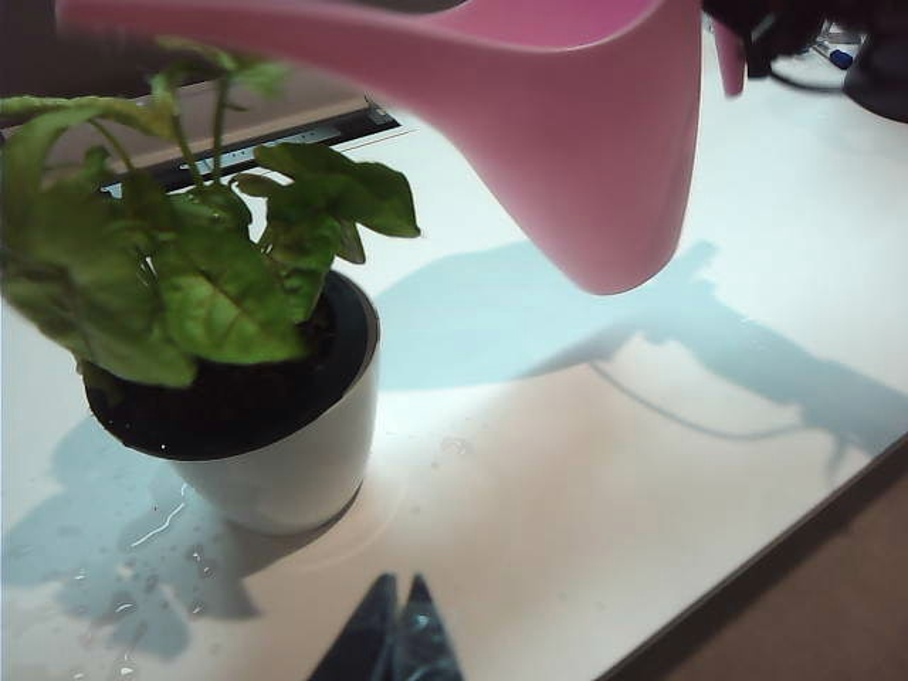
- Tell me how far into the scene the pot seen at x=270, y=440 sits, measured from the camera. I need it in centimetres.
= 28.1
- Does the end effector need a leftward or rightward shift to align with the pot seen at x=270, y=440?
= left
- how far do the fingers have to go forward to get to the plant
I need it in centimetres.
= 14.9
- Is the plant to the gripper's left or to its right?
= left
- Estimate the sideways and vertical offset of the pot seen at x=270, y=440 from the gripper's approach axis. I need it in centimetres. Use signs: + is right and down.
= [-7.8, 9.4]
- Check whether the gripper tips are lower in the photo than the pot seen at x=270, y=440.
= yes
